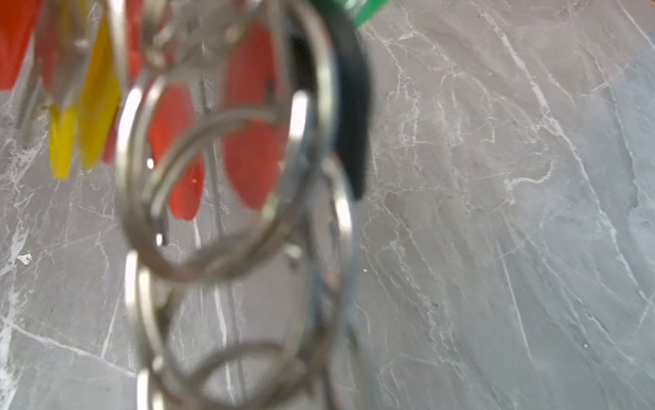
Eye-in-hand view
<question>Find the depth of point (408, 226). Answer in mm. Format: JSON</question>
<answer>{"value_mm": 283}</answer>
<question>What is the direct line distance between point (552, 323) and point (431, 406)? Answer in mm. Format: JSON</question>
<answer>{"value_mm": 81}</answer>
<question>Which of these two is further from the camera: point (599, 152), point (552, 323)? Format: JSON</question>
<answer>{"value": "point (599, 152)"}</answer>
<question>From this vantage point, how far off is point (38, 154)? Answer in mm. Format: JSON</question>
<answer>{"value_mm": 281}</answer>
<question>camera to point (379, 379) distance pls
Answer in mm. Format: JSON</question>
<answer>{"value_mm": 233}</answer>
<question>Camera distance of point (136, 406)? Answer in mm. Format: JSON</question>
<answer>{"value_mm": 212}</answer>
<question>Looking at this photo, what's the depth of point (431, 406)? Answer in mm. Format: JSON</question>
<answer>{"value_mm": 230}</answer>
